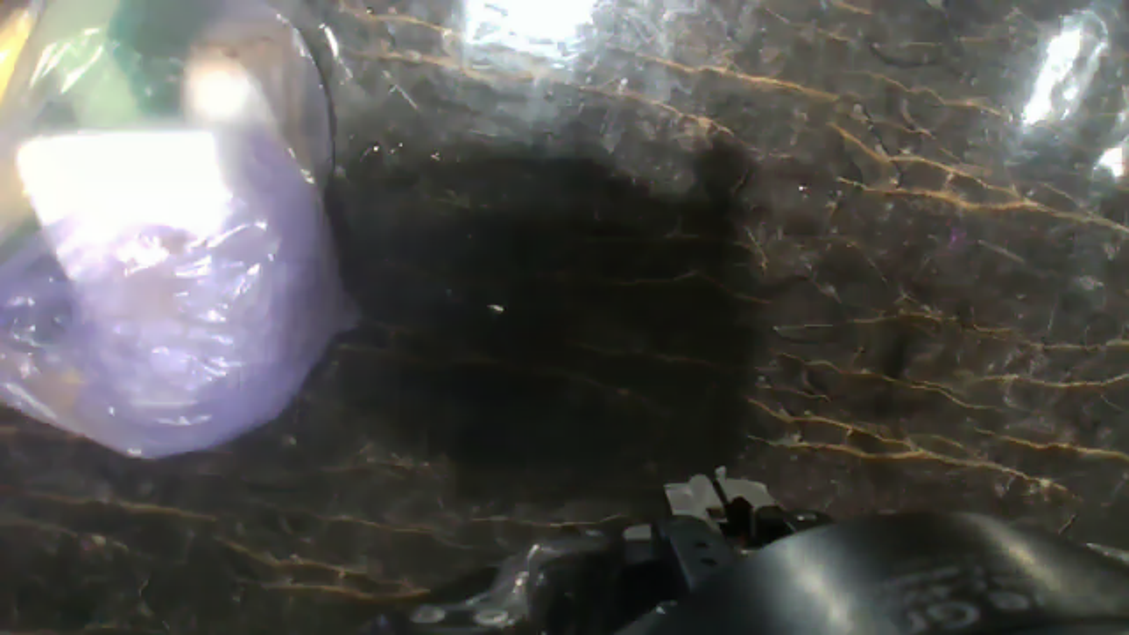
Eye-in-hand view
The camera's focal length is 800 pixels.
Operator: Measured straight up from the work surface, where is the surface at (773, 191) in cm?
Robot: 0.0 centimeters
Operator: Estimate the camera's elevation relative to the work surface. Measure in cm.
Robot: 39.3 centimeters
